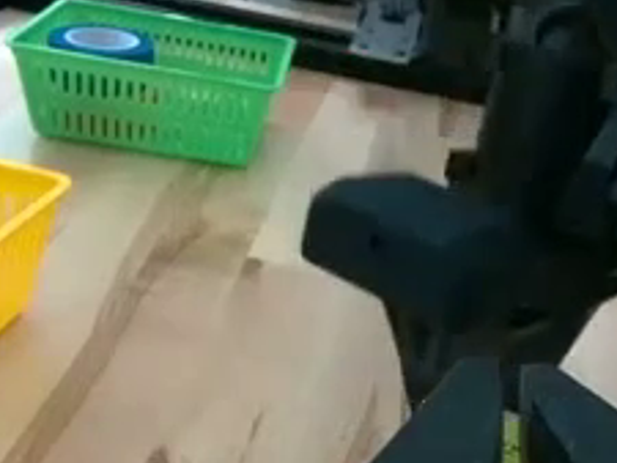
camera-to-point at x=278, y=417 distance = 36 cm
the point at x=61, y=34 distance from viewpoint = 56 cm
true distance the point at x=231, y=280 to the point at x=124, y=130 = 15 cm
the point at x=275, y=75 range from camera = 56 cm
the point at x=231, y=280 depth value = 44 cm
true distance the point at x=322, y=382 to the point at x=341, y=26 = 46 cm
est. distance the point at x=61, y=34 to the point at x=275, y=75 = 13 cm
